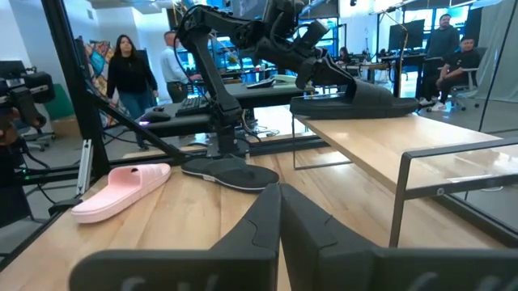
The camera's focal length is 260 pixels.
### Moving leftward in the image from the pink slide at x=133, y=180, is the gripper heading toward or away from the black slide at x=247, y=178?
Away from.

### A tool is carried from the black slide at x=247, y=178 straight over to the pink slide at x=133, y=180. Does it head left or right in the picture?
Left.

